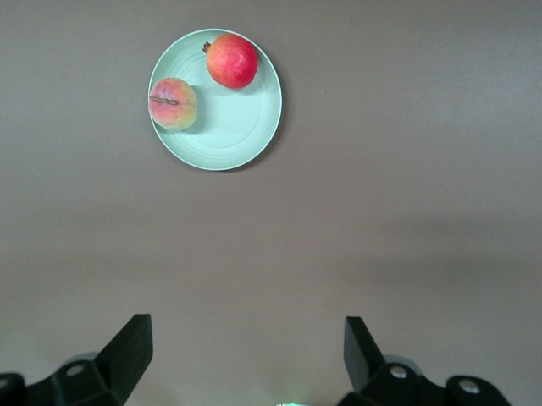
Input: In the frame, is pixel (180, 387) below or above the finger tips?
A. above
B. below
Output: B
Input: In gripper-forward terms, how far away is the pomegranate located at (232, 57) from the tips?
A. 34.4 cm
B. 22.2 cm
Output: A
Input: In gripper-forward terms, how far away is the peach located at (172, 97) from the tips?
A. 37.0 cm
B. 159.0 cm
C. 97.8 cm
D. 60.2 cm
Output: A
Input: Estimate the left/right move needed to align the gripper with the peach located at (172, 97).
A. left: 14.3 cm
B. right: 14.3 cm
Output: A
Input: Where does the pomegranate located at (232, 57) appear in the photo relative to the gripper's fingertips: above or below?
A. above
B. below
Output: A
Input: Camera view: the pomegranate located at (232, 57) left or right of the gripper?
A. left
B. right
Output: A
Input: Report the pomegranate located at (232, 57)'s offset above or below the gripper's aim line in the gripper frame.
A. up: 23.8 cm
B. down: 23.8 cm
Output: A
